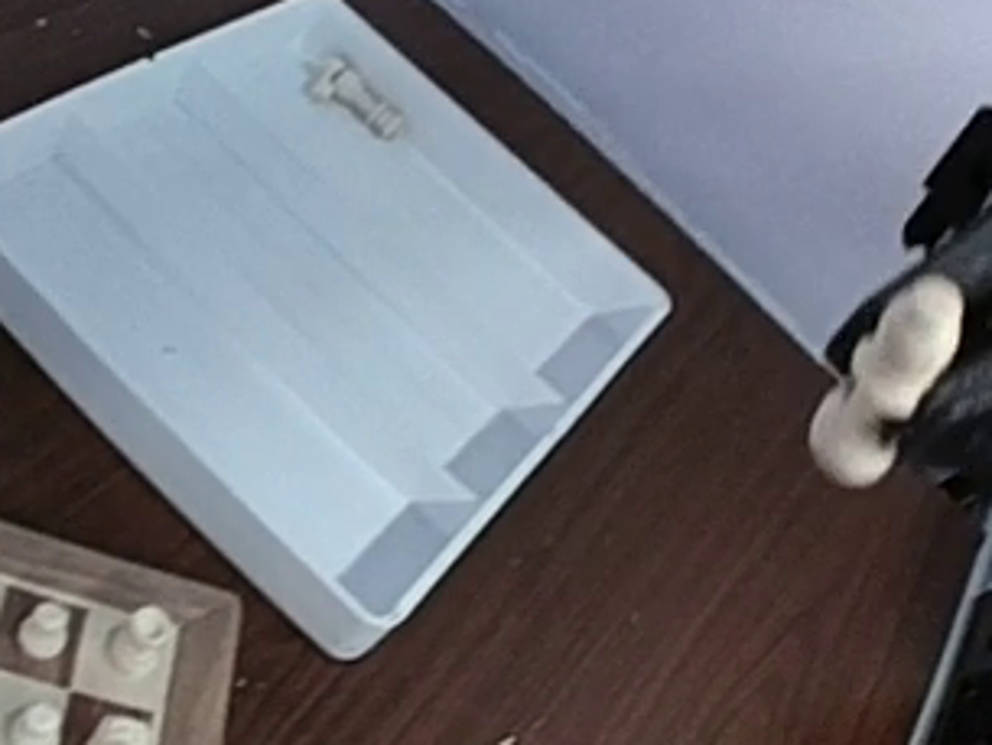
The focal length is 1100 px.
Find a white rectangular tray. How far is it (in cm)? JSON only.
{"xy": [326, 310], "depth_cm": 51.5}
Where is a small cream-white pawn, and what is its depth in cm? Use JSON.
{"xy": [118, 740], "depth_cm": 29.8}
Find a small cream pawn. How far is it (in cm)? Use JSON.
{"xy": [43, 632], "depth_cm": 32.2}
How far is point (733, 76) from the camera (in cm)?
70.1
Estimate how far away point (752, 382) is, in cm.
64.9
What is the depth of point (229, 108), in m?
0.559
